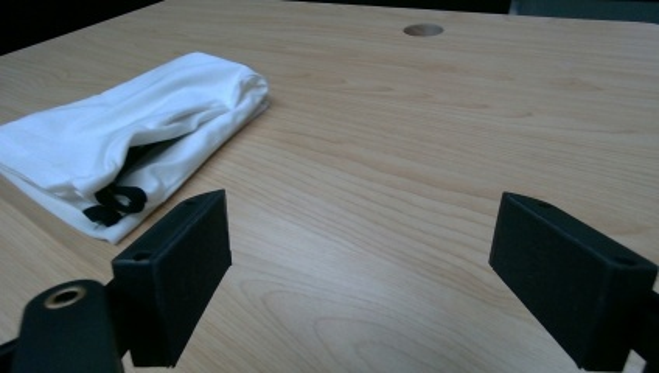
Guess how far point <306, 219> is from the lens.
Estimated at 20.3 centimeters.
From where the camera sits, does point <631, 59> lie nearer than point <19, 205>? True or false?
False.
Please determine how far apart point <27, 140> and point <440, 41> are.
41.1 centimeters or so.
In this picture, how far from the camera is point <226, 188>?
About 23.0 centimeters.
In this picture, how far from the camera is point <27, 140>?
Its depth is about 25.9 centimeters.
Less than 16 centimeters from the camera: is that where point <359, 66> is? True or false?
False.
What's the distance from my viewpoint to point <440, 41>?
About 39.4 centimeters.
